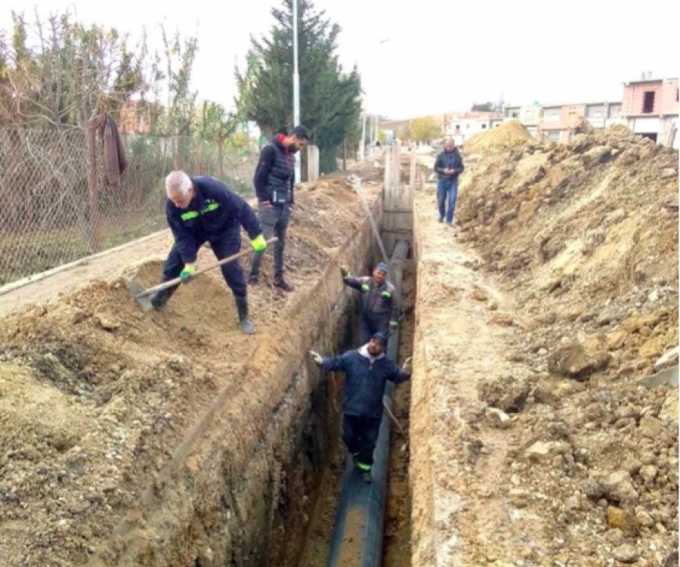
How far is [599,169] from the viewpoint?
420 inches

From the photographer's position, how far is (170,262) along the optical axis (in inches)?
213

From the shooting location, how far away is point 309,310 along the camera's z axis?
731cm

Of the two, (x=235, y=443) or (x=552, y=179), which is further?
(x=552, y=179)

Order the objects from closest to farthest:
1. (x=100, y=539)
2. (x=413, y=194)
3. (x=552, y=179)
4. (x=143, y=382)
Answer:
(x=100, y=539) < (x=143, y=382) < (x=552, y=179) < (x=413, y=194)

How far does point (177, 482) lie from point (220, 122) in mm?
15600

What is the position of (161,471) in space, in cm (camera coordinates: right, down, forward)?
(-114, 120, 363)

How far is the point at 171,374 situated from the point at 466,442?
2.32m

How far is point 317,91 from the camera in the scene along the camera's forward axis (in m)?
19.9

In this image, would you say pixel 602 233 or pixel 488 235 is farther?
pixel 488 235

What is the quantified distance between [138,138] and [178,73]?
5498 millimetres

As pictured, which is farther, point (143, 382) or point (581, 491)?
point (143, 382)

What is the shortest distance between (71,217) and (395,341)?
17.0 feet

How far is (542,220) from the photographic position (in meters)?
10.1

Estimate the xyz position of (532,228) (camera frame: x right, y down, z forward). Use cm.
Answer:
(342, -97, 1009)

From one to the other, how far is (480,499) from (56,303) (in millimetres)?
3898

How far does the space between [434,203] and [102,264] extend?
10.6m

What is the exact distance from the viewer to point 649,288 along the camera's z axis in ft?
17.8

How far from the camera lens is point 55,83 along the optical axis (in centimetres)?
1055

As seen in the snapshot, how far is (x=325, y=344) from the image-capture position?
7855 mm

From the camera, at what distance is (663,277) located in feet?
18.0

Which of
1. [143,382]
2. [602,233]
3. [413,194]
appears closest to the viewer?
[143,382]

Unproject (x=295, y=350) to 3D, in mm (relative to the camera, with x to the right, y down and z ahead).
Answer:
(-491, 747, 6316)
